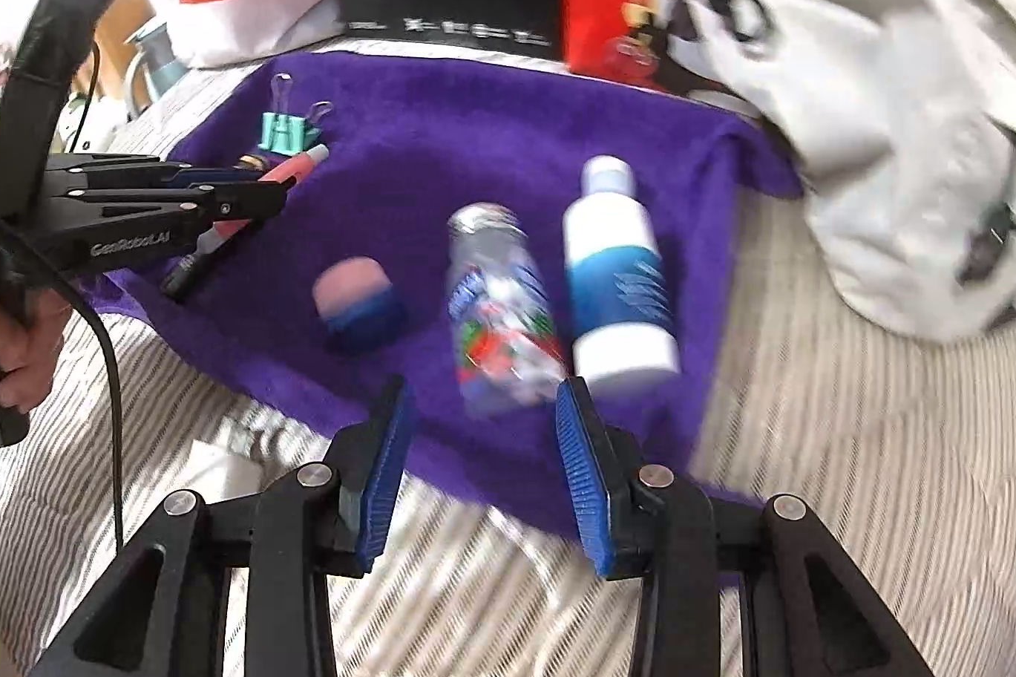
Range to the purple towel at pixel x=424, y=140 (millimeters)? Approx. 263 mm.
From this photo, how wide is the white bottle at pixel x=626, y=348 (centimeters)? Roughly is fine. Approx. 4 cm.
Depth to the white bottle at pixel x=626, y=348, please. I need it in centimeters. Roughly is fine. Approx. 14 cm.
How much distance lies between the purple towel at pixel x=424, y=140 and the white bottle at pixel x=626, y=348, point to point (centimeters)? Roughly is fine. Approx. 18 cm.
